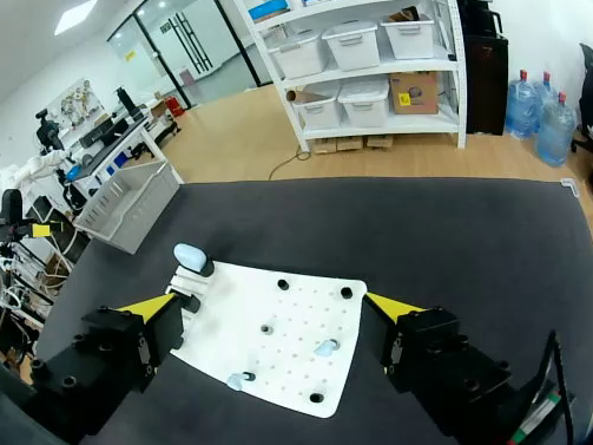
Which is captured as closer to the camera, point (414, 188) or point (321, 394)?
point (321, 394)

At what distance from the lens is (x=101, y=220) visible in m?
0.620

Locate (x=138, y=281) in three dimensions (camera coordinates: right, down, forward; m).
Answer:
(-0.305, 0.120, 0.408)

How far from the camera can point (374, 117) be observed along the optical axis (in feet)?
4.618

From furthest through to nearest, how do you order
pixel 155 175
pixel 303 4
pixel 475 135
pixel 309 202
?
pixel 475 135, pixel 303 4, pixel 155 175, pixel 309 202

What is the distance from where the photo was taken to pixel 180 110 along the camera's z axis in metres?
3.954

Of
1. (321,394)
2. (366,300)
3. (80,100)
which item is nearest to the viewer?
(366,300)

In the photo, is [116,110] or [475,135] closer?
[475,135]

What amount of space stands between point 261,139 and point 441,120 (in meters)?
1.566

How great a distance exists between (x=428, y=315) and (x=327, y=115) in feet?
5.435

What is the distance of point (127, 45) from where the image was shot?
2.897 m

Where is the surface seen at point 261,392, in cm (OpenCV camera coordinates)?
(-3.4, 18.5, 22.3)

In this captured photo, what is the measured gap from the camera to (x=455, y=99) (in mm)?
1414

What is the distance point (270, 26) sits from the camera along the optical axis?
1.098 metres

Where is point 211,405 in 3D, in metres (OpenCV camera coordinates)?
(-0.096, 0.223, 0.228)

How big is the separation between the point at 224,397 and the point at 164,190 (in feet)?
1.550

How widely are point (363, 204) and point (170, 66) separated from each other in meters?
4.617

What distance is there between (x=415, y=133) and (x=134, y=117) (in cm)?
343.9

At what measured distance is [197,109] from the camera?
383.5 cm

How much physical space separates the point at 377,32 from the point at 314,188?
1.291m

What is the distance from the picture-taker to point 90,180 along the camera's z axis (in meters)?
1.272

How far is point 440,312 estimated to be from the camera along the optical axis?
74 mm

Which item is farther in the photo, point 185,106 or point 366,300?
point 185,106
